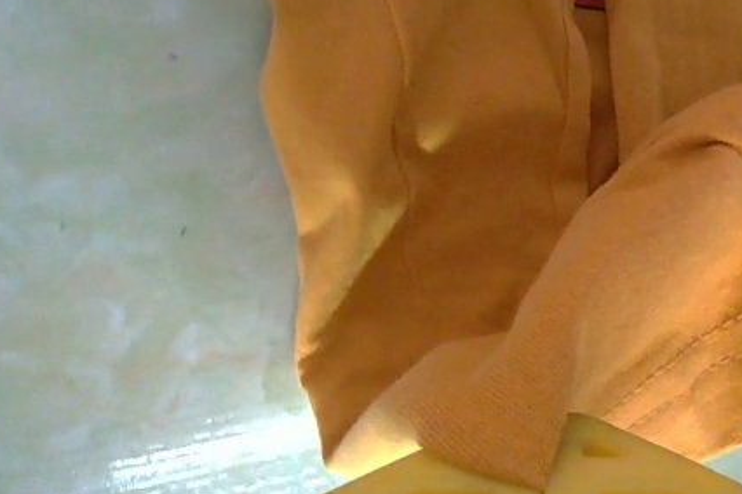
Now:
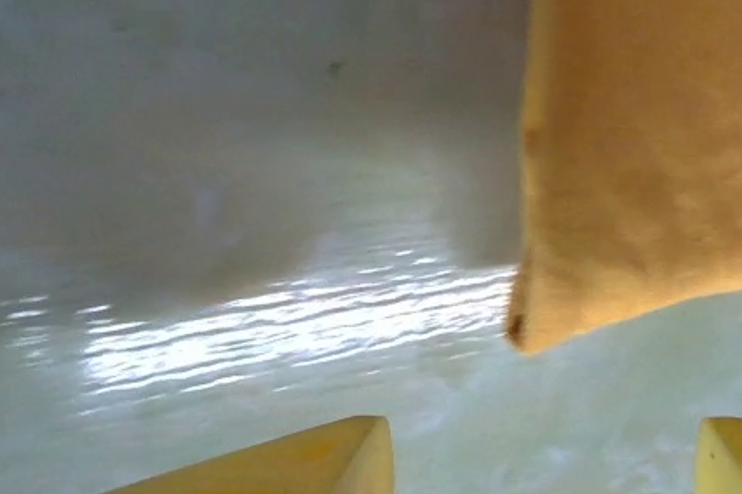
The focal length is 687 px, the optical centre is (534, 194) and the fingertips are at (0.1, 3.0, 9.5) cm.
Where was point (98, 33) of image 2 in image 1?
[52, 233]
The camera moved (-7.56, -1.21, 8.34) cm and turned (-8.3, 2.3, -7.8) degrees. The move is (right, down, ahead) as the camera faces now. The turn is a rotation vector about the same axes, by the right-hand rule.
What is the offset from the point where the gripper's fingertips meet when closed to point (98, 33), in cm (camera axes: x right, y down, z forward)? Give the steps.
Match in image 1: (52, 233)
Lens distortion: too large to triangulate
Estimated depth ≈ 8.9 cm
Right of the camera = (x - centre x) × depth / focal length = (98 - 534) × 8.9 / 687 = -5.6 cm
Down from the camera = (y - centre y) × depth / focal length = (33 - 194) × 8.9 / 687 = -2.1 cm
From the fingertips = (right, down, depth) - fingertips = (-5.6, -2.1, 8.9) - (0.1, 3.0, 9.5) = (-5.7, -5.1, -0.6) cm
Between the fingers? no
